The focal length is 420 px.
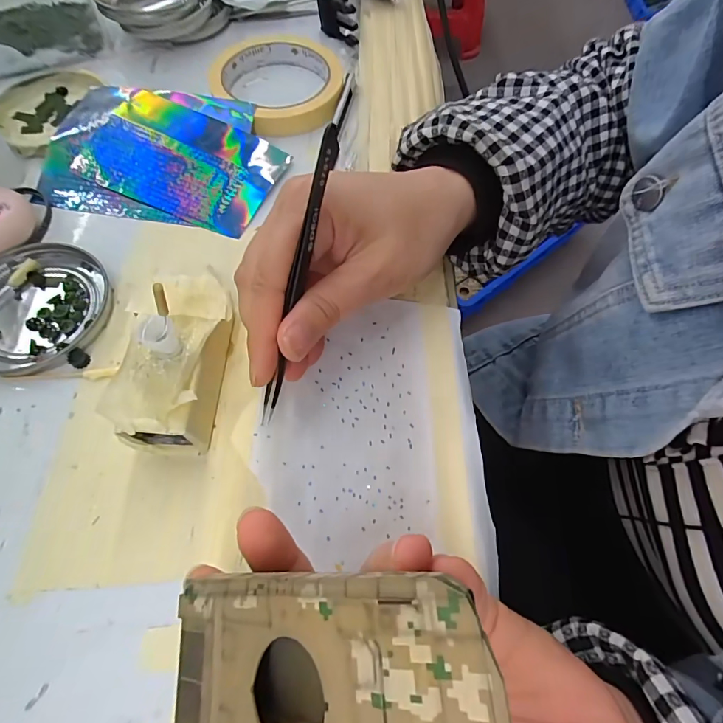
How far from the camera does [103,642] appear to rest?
17.4 centimetres

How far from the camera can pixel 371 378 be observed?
0.219 meters

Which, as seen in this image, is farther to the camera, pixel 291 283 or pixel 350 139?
pixel 350 139

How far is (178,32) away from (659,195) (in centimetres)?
36.4

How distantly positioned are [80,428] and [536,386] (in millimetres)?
281

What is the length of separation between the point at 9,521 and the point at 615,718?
249mm

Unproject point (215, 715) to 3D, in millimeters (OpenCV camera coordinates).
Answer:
(-39, 94, 116)

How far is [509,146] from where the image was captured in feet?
0.664

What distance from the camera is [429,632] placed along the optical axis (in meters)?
0.090

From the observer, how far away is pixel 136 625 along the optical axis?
177mm

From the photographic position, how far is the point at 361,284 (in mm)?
181

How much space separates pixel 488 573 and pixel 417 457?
0.191ft

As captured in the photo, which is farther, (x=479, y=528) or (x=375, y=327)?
(x=375, y=327)

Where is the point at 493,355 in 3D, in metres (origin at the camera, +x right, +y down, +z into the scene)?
(0.128, -0.006, 0.401)

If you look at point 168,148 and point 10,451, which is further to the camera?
point 168,148

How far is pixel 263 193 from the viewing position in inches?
10.57

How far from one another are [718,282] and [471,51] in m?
2.046

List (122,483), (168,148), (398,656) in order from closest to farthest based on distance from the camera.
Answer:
1. (398,656)
2. (122,483)
3. (168,148)

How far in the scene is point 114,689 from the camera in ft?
0.553

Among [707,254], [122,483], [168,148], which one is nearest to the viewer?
[707,254]

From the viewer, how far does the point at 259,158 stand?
0.904ft

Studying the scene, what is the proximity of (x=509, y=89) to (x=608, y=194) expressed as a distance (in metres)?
0.105

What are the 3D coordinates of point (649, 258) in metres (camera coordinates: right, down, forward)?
(0.139, -0.050, 0.197)
